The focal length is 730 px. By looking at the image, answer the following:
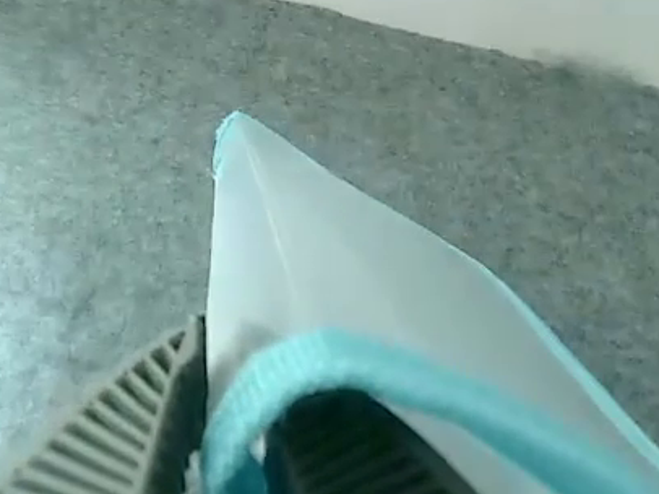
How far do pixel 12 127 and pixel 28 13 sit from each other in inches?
3.04

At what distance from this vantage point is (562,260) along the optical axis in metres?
0.333

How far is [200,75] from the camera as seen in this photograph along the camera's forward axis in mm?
373

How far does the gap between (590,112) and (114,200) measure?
0.239m

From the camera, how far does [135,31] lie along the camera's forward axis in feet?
1.264

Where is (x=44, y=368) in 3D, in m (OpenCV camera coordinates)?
(-0.117, 0.050, 0.297)

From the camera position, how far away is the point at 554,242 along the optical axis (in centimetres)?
33.7

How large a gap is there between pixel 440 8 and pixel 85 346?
10.88 inches

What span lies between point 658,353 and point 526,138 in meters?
0.116

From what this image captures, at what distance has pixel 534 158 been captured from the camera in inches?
14.14

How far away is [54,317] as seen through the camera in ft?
1.009

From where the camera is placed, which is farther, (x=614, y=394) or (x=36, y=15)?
(x=36, y=15)

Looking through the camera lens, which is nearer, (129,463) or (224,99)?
(129,463)

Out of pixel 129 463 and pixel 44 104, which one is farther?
pixel 44 104

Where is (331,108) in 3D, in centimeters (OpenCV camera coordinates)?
(0.1, -7.0, 36.8)

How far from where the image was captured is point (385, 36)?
0.394 meters

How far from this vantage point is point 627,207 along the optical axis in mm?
348

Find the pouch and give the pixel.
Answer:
[340, 272]
